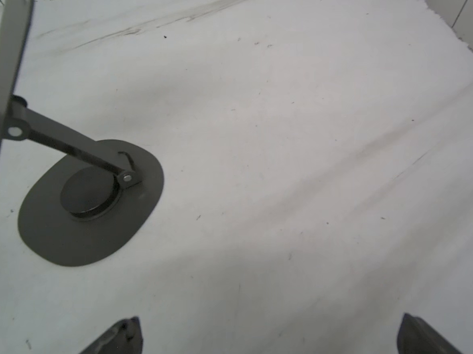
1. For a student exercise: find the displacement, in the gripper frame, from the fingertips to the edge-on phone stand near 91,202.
left by 4.3 inches; up by 0.1 inches; forward by 3.1 inches
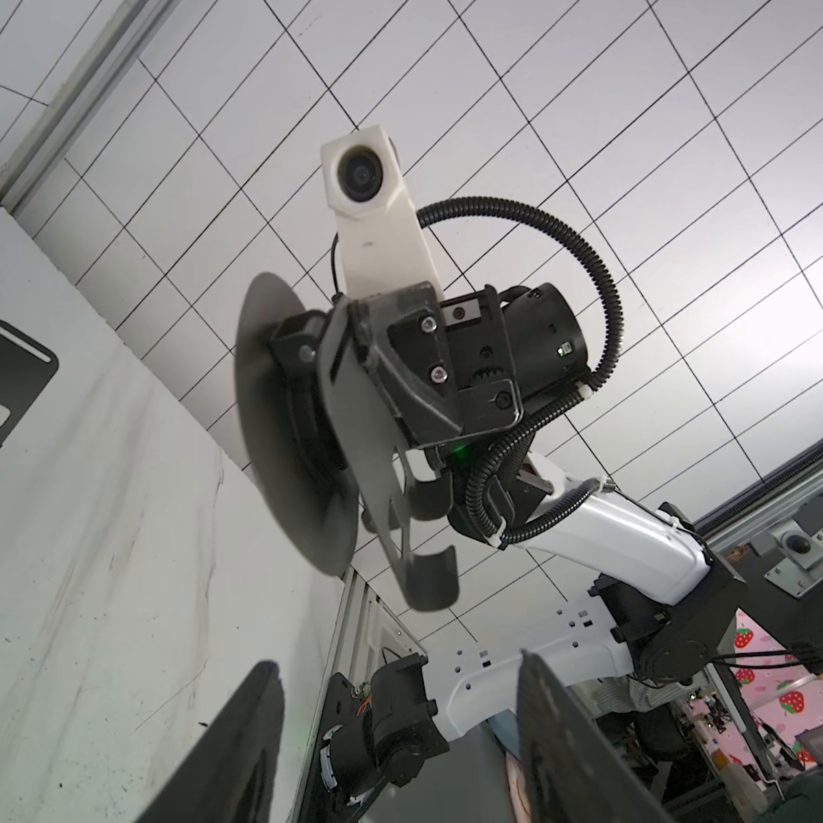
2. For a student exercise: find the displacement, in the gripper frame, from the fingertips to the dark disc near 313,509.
left by 0.7 inches; up by 0.3 inches; forward by 1.6 inches
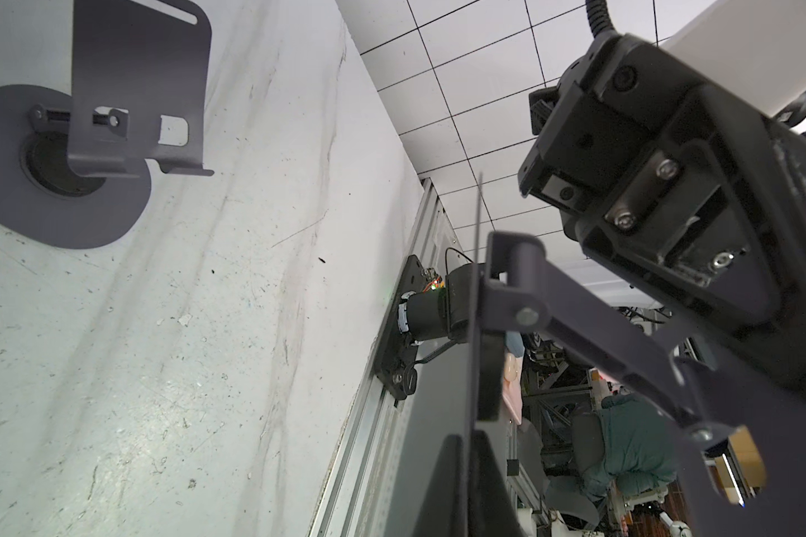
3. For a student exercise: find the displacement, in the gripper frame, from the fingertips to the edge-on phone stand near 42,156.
left by 8.5 inches; up by 1.3 inches; forward by 5.3 inches
